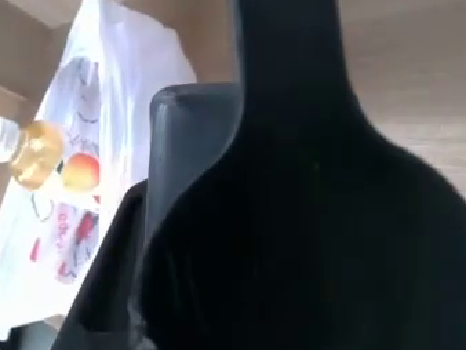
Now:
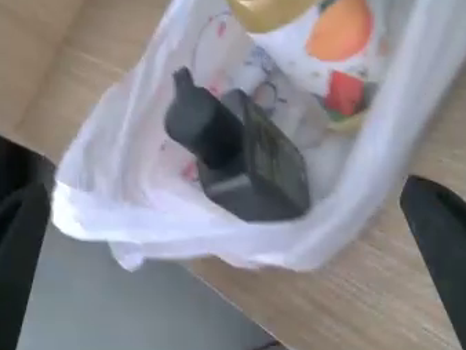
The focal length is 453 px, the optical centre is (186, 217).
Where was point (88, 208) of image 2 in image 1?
out of view
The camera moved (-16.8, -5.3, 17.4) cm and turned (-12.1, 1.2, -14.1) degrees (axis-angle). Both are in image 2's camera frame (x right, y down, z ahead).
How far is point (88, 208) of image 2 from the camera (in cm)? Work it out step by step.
In image 1: out of view, so can't triangulate
Depth ~ 27.9 cm
